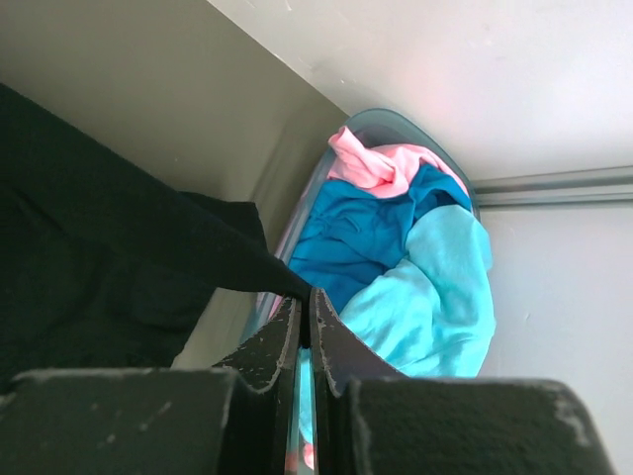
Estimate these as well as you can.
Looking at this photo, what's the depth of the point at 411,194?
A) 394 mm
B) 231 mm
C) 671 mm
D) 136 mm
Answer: A) 394 mm
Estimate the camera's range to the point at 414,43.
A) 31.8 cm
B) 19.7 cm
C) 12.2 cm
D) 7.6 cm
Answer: A) 31.8 cm
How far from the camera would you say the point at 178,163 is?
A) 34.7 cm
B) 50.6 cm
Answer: A) 34.7 cm
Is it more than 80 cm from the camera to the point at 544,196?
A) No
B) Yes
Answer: A) No
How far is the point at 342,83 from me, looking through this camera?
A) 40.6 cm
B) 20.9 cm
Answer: A) 40.6 cm
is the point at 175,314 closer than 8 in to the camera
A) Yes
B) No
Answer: B) No
